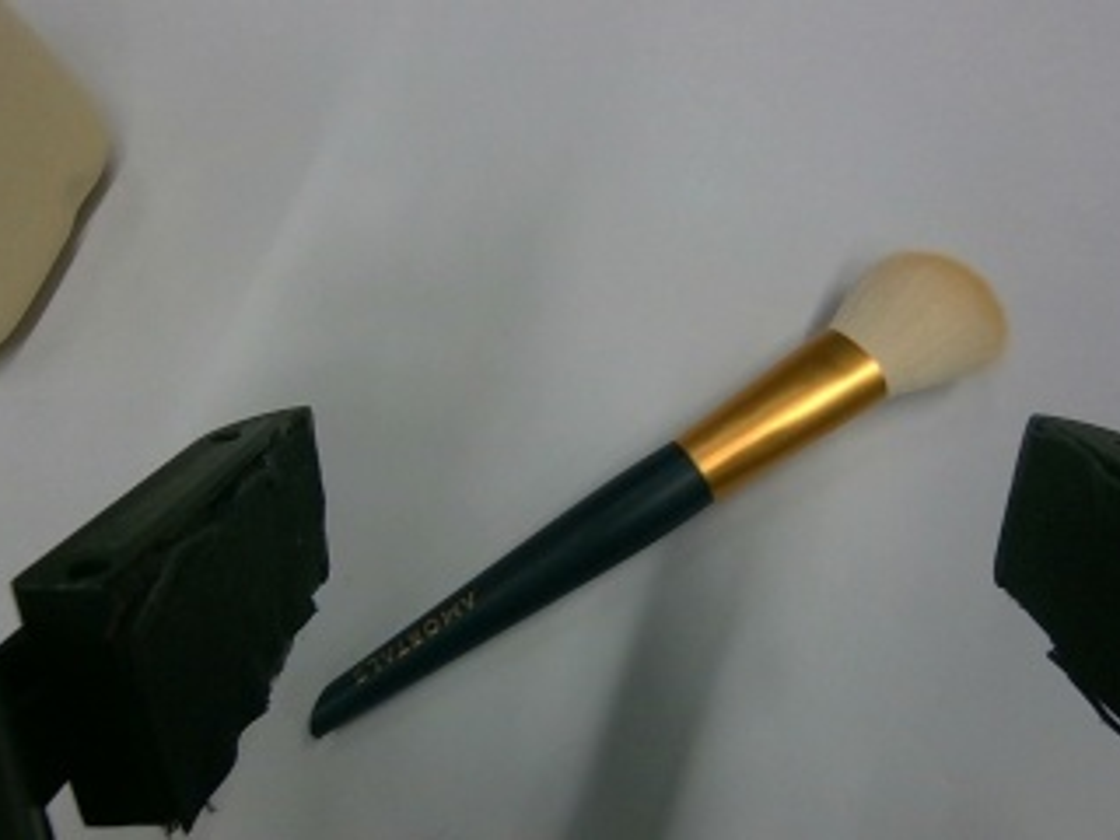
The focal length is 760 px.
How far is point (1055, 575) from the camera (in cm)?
8.4
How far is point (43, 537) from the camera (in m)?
0.179
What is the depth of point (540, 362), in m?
0.188
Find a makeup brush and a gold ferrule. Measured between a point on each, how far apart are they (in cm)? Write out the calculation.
Makeup brush: pixel (918, 327), depth ≈ 16.4 cm
Gold ferrule: pixel (820, 386), depth ≈ 16.7 cm
Gap across the image ≈ 2.4 cm
Depth gap = 16.7 - 16.4 = 0.3 cm
Total distance = √(gap across the image² + depth gap²) = √(2.4² + 0.3²) = 2.4 cm
